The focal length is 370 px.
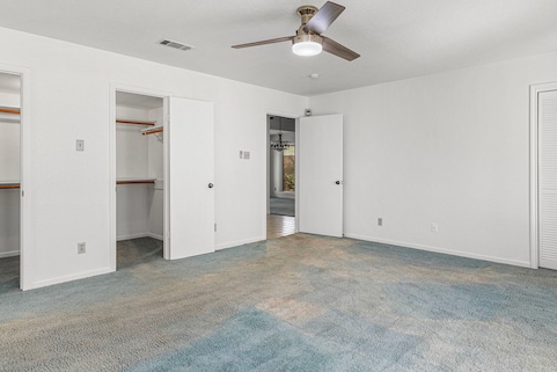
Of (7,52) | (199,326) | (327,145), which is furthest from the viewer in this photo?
(327,145)

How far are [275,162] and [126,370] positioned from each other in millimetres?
11861

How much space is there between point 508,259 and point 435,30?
2895 mm

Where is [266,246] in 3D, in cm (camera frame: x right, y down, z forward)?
(-16, 88, 551)

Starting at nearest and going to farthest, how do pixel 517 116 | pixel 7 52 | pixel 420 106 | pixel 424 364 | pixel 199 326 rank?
1. pixel 424 364
2. pixel 199 326
3. pixel 7 52
4. pixel 517 116
5. pixel 420 106

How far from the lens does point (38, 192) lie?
147 inches

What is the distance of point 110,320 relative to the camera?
2976 millimetres

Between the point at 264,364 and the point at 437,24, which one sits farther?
the point at 437,24

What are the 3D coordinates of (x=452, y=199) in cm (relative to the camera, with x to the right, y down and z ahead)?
(234, 18, 490)

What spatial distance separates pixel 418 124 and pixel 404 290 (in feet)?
8.56

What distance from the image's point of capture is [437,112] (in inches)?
196

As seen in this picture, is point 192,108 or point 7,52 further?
point 192,108

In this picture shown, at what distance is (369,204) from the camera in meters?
5.79

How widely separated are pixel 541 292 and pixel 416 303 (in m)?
1.28

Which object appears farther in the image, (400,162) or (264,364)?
(400,162)

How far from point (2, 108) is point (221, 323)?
4.32 metres

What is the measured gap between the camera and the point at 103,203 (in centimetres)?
418

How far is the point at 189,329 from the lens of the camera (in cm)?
278

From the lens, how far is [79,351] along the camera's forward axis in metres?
2.49

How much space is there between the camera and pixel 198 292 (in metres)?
3.57

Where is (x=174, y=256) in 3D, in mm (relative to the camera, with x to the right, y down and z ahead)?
(-1311, 888, 4797)

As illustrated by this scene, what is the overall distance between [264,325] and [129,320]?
106 cm

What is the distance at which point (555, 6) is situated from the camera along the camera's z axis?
2.80m
